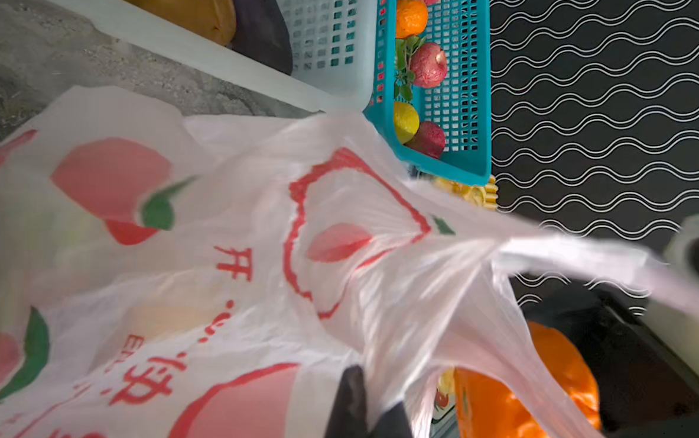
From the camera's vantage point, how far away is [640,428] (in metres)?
0.17

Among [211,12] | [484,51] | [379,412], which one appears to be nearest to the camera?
[379,412]

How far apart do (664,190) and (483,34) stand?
35.4 cm

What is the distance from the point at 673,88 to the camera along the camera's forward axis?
1.830 ft

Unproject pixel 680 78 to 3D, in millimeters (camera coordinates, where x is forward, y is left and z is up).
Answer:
(550, -503, 198)

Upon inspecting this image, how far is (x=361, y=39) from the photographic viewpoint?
1.060 feet

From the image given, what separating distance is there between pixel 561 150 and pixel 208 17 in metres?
0.63

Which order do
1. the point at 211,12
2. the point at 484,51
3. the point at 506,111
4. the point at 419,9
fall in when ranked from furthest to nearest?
the point at 506,111 → the point at 484,51 → the point at 419,9 → the point at 211,12

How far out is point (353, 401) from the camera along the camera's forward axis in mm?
89

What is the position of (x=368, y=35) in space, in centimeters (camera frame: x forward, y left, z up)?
(32.3, -1.6, 14.7)

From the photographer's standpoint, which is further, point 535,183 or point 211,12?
point 535,183

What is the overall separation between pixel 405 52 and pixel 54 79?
402 mm

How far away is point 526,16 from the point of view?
0.70 metres

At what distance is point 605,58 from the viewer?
2.016ft

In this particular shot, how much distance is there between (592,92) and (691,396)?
0.58 m

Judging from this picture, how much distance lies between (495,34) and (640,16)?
0.24m

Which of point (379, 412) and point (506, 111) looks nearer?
point (379, 412)

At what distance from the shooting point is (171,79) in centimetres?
30.5

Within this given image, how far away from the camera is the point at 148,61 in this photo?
11.46 inches

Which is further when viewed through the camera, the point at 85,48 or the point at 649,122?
the point at 649,122

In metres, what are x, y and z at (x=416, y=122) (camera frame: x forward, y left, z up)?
(0.474, -0.083, 0.113)

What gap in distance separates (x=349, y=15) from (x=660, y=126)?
0.54 metres

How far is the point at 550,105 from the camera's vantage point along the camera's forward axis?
0.68 metres
